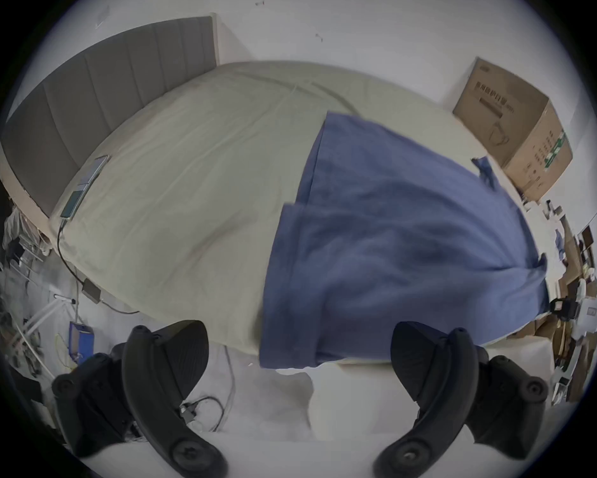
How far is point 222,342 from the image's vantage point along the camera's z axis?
12.0cm

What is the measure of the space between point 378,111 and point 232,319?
49.8 centimetres

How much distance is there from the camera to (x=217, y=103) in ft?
1.022

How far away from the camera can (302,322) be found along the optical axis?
4.97 inches

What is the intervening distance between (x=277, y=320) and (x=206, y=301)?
2.38 inches

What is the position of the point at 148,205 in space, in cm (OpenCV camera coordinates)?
(-18.4, -4.1, 17.0)

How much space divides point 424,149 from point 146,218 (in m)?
0.470

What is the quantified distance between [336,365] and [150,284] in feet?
0.604

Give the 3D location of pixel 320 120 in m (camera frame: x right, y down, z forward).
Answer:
(0.038, -0.211, 0.277)

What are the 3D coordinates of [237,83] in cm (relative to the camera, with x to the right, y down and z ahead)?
(-18.8, -47.2, 39.4)

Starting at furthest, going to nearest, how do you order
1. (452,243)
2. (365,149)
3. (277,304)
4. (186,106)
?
(186,106)
(365,149)
(452,243)
(277,304)

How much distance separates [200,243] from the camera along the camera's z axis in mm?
154

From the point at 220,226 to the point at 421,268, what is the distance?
8.08 inches

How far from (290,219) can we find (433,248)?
0.159m

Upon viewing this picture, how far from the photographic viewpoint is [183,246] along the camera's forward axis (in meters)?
0.151

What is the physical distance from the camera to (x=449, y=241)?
0.547ft

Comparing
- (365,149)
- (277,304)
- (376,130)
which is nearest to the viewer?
(277,304)

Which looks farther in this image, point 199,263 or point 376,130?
point 376,130

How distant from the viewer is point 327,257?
15.5 centimetres

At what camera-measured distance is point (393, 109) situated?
378mm

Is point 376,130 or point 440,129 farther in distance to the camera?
point 440,129

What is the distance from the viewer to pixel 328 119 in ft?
0.911
